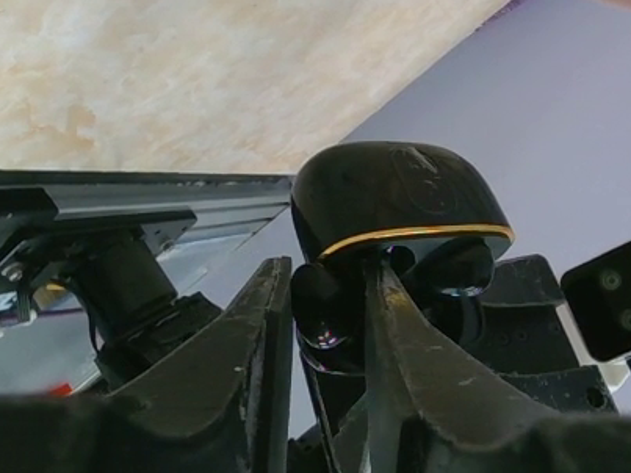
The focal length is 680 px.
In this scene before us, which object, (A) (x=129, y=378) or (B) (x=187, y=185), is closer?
(A) (x=129, y=378)

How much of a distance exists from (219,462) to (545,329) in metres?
0.208

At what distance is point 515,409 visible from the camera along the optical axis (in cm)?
7.5

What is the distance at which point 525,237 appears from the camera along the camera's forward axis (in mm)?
707

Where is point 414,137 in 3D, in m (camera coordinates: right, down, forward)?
(0.109, -0.110, 0.741)

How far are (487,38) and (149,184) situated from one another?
0.407 metres

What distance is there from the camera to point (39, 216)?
408 millimetres

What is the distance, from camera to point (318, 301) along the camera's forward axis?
145 mm

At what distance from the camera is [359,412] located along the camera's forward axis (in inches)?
7.83

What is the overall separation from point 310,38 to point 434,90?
33.2 centimetres

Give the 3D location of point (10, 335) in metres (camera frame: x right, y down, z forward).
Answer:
(-0.255, 0.082, 0.574)

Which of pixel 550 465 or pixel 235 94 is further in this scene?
pixel 235 94

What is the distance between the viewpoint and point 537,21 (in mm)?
682

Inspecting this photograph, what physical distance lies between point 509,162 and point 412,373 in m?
0.653

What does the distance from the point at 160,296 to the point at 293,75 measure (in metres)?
0.183

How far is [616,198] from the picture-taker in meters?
0.670

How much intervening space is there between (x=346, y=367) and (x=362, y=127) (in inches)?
23.13

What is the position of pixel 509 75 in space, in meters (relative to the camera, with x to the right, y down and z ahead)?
(0.204, -0.169, 0.697)

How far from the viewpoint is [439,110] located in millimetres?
728

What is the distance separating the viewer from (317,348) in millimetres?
151

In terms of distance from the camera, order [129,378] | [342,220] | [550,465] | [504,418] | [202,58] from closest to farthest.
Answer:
1. [550,465]
2. [504,418]
3. [342,220]
4. [202,58]
5. [129,378]

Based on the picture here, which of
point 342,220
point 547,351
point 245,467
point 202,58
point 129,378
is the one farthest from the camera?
point 129,378

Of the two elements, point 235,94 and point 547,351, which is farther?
point 235,94
